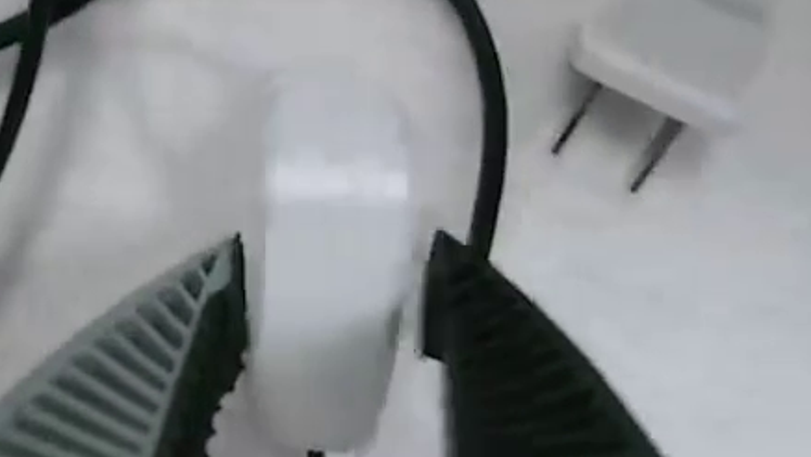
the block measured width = 1.9 cm.
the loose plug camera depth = 11.3 cm.
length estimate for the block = 5.5 cm.
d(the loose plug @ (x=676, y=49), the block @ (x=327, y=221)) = 5.3 cm.
